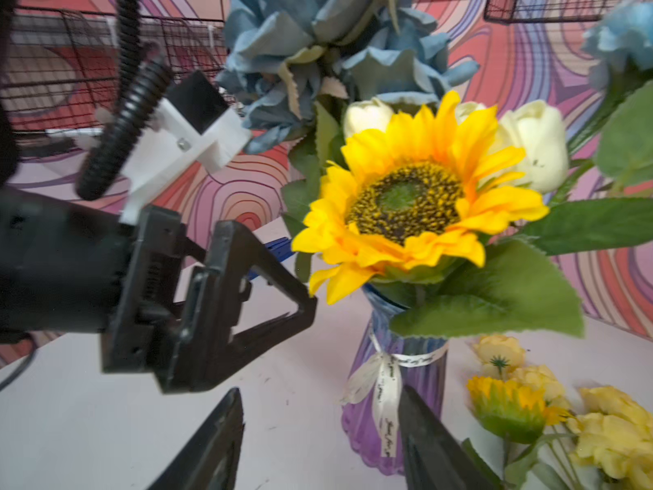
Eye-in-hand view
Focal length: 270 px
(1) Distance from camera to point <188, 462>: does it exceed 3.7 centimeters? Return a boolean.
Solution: True
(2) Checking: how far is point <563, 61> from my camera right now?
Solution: Estimated at 40.2 centimeters.
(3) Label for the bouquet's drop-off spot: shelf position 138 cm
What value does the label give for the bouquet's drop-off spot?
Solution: 138 cm
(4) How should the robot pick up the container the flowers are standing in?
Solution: Grip its body gently and keep it upright.
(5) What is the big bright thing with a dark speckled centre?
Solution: It is a sunflower, and it looks artificial.
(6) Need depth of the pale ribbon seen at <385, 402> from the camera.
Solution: Its depth is about 19.3 centimeters.
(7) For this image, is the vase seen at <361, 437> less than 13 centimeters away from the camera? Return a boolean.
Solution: False
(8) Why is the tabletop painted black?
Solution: The tabletop isn't black; it is a pale, whitish colour.
